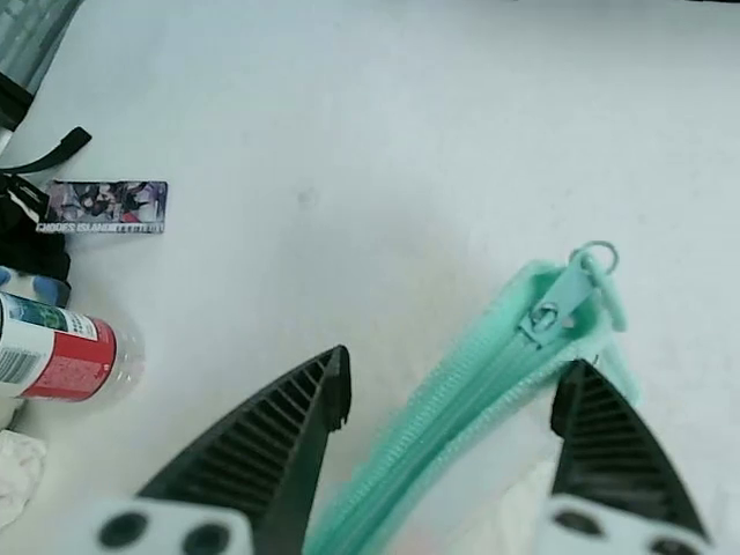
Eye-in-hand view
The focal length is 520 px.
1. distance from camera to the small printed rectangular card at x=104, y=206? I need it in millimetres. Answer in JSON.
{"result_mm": 445}
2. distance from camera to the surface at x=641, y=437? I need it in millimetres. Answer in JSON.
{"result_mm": 97}
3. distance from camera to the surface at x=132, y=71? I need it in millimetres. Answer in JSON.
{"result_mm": 488}
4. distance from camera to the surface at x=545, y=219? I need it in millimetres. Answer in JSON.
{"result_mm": 341}
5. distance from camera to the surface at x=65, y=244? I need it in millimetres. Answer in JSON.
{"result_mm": 454}
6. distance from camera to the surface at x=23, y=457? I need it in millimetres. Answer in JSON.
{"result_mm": 392}
